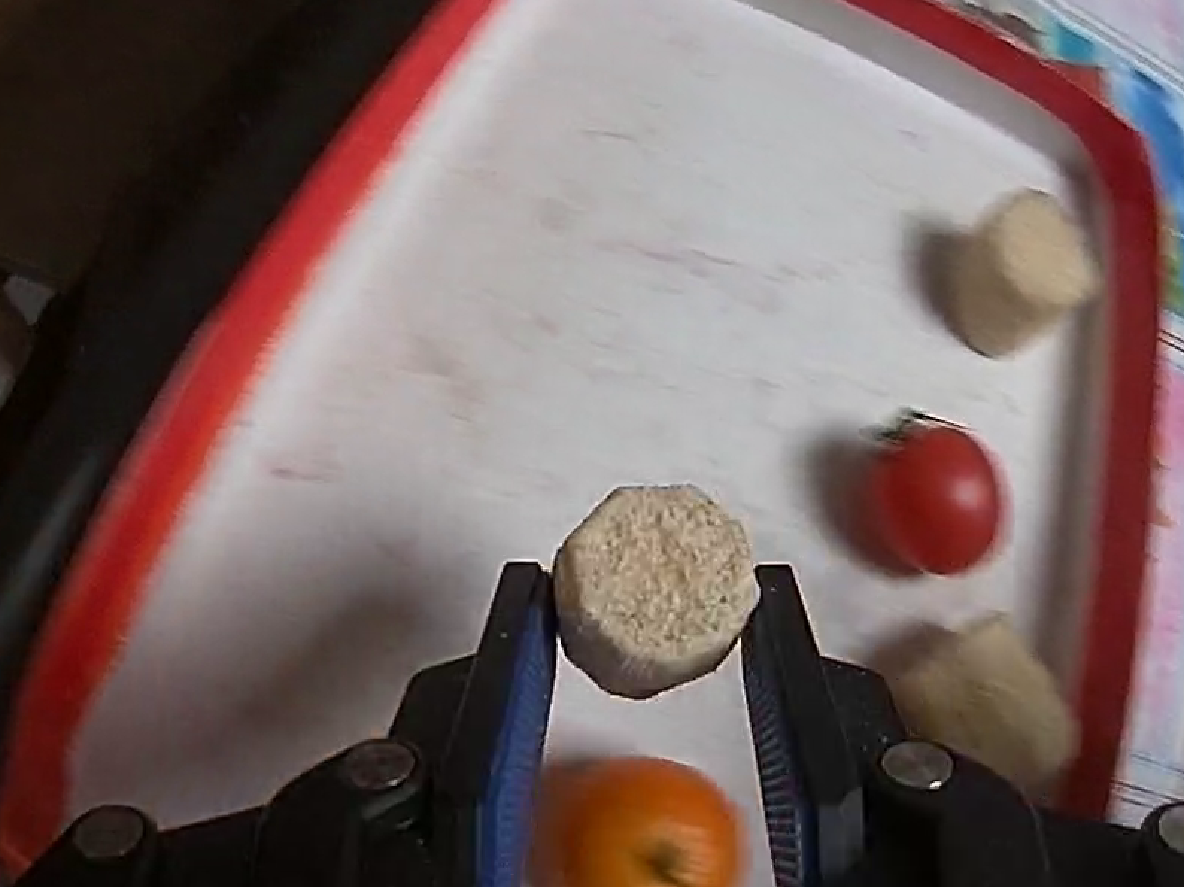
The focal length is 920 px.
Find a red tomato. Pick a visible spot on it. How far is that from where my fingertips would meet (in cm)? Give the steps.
Where the fingertips would meet: at (646, 592), depth ≈ 13.1 cm
Red tomato: at (931, 501), depth ≈ 18.3 cm
Forward = object depth − fingertip depth = 18.3 − 13.1 = 5.2 cm
Right of the fingertips ≈ 5.9 cm
Down from the fingertips ≈ -0.4 cm
Total distance = √(forward² + right² + down²) = √(5.2² + 5.9² + (-0.4)²) = 7.9 cm
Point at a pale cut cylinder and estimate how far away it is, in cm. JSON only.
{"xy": [655, 613], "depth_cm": 10.6}
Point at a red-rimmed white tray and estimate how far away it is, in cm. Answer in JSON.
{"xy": [1129, 181], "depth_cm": 25.9}
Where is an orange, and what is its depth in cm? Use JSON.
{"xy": [652, 851], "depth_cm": 13.4}
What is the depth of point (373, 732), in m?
0.159
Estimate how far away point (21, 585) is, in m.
0.155
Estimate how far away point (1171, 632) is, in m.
0.213
